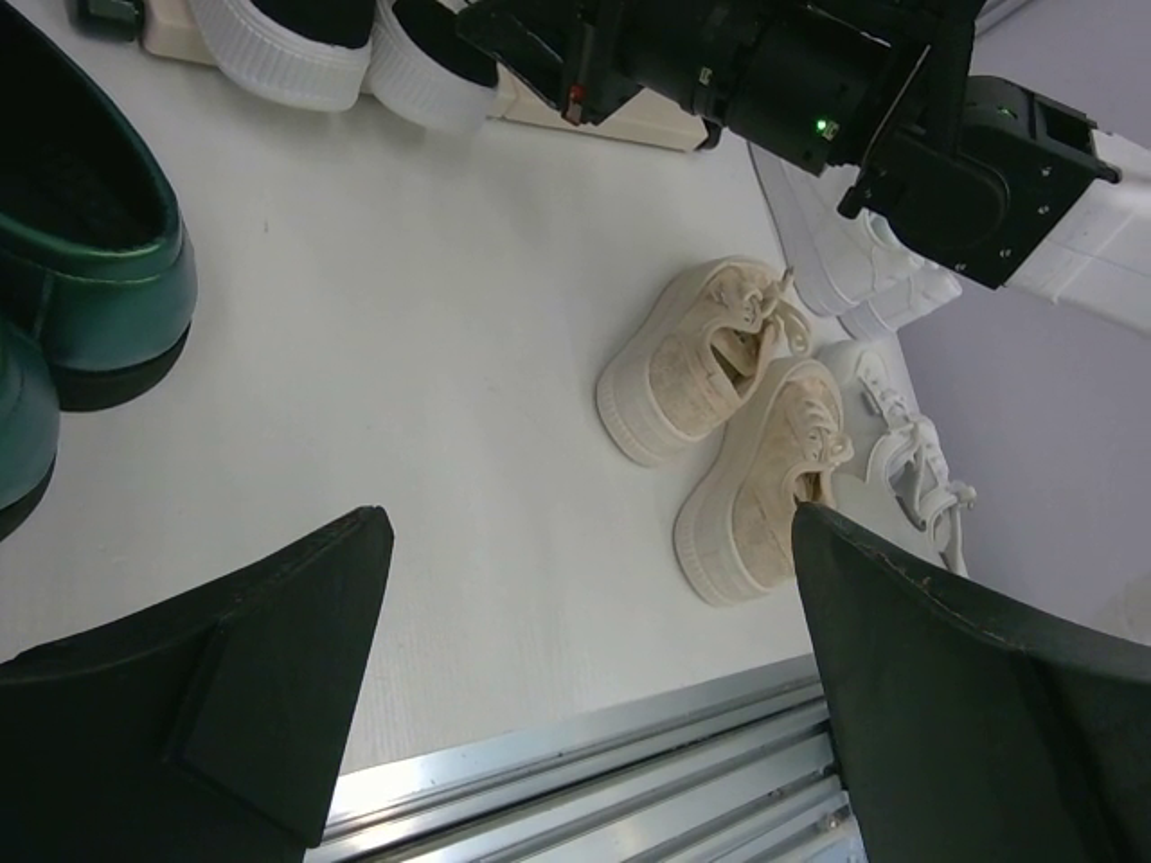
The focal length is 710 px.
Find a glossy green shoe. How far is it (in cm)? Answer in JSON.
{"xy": [29, 412], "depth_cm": 20.9}
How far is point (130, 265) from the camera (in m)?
0.224
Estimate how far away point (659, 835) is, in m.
0.412
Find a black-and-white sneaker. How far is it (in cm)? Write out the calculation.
Position in the image: (294, 53)
Edge pixels: (213, 55), (369, 55)
Size in pixels = 369 - 213 = 156 px
Actual size ≈ 7.2 cm
Distance from the camera = focal length * actual size / size in pixels = 710 * 7.2 / 156 = 32.8 cm
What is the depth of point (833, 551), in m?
0.123
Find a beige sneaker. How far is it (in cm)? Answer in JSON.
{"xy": [785, 444], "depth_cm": 51.1}
